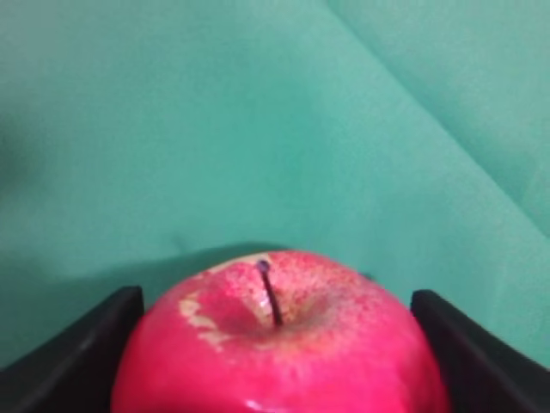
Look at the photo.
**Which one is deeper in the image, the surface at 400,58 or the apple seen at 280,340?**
the surface at 400,58

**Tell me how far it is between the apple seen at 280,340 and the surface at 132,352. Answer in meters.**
Estimated: 0.032 m.

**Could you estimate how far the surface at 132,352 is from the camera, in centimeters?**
9.0 cm.

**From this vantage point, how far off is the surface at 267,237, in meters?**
The depth is 0.127 m.

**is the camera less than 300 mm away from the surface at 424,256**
Yes.

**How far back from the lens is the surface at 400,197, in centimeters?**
Estimated at 12.6 cm.

